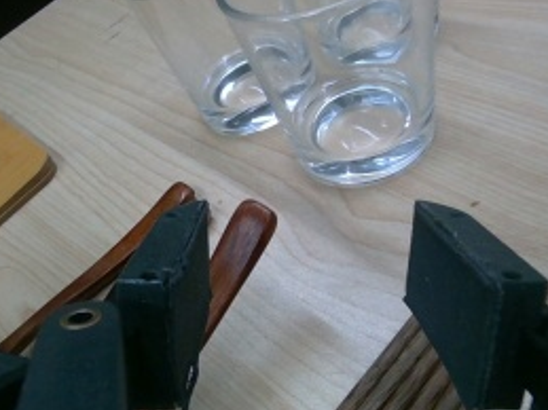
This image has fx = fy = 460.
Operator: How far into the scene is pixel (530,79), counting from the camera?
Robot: Its depth is about 20 centimeters.
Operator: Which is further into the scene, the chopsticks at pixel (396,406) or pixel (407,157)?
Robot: Pixel (407,157) is the farther one.
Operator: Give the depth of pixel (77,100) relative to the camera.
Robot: Roughly 33 centimeters.
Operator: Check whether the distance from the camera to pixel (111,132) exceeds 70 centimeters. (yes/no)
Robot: No
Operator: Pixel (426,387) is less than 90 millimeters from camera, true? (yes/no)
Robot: No
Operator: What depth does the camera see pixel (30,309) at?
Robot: Looks like 21 centimeters.
